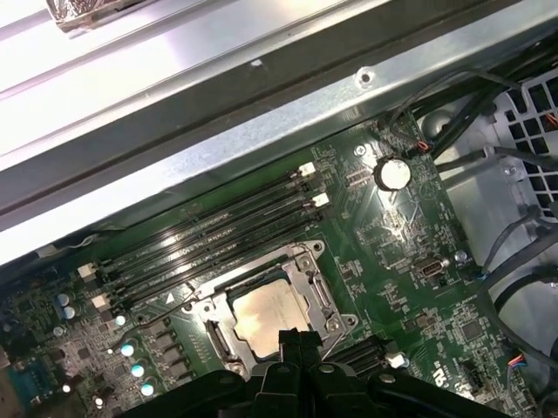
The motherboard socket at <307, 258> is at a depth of 0.227 m.
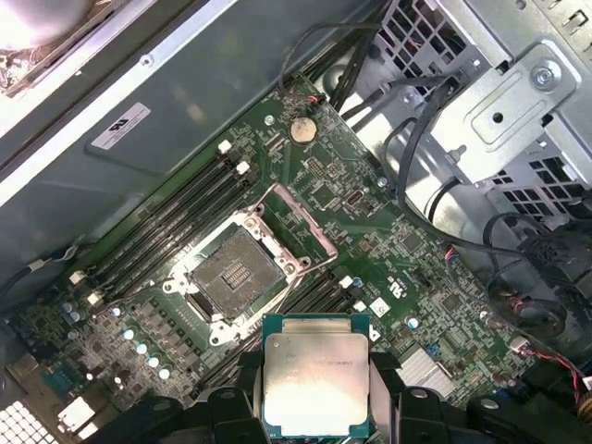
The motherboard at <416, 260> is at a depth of 0.295 m.
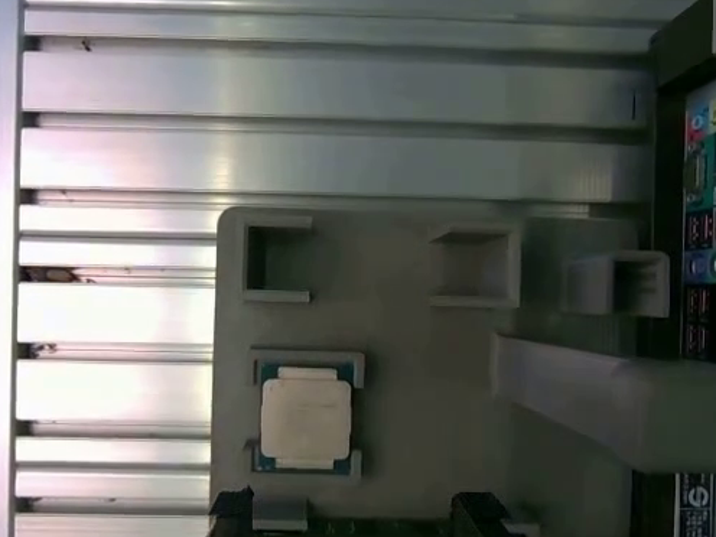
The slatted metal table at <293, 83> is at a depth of 0.297 m.
